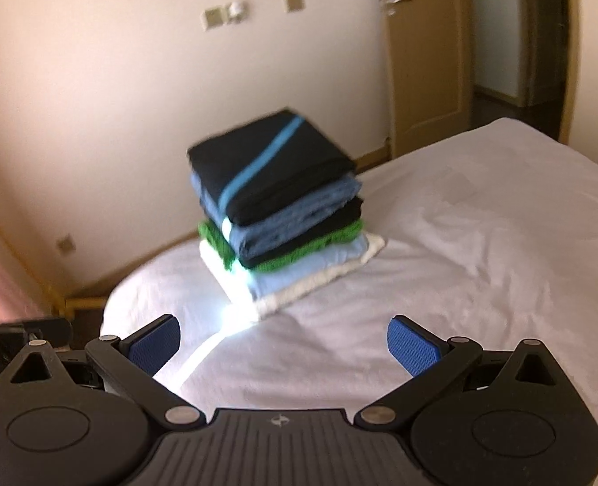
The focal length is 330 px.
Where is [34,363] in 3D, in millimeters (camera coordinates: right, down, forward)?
(-77, 35, 68)

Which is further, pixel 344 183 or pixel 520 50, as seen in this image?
pixel 520 50

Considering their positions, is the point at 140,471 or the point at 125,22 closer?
the point at 140,471

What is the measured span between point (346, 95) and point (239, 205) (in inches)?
57.12

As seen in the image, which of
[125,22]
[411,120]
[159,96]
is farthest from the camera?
[411,120]

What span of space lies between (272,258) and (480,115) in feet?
8.825

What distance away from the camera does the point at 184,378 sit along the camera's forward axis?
0.484 meters

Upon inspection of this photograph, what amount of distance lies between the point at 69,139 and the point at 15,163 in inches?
11.06

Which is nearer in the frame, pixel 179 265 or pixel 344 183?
pixel 344 183

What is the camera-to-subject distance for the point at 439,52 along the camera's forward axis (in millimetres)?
1645

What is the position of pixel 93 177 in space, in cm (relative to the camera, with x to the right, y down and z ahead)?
(-89.4, -29.0, 122.5)

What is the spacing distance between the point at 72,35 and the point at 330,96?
1277mm

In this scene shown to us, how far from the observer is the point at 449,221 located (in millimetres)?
669

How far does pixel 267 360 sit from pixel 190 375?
0.131 metres

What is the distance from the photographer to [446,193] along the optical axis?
0.745 meters

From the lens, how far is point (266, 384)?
0.473 metres

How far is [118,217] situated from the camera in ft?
4.554

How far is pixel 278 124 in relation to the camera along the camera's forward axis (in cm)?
59.1

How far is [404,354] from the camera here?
0.120 meters

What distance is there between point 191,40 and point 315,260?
3.657 ft

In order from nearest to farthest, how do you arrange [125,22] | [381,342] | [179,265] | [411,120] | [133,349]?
[133,349]
[381,342]
[179,265]
[125,22]
[411,120]

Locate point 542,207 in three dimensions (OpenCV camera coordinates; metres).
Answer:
(0.608, -0.089, 0.656)

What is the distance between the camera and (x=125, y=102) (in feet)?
3.721
